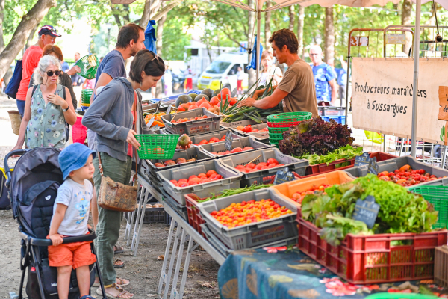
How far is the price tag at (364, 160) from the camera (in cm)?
354.3
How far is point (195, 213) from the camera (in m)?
3.19
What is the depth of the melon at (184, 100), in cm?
728.5
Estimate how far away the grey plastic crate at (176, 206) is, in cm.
358.6
